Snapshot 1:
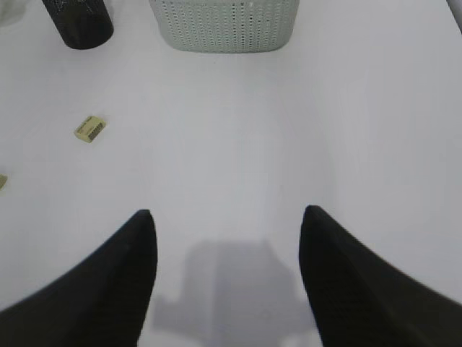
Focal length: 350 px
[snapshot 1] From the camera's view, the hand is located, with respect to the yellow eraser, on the right.
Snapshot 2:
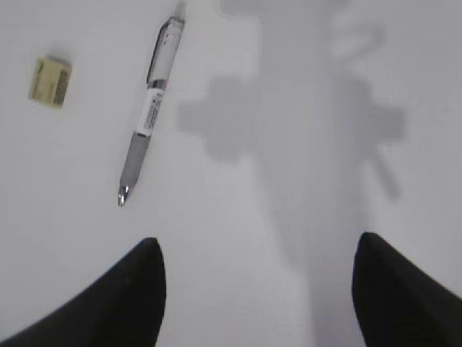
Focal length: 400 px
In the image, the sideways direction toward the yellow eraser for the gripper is left.
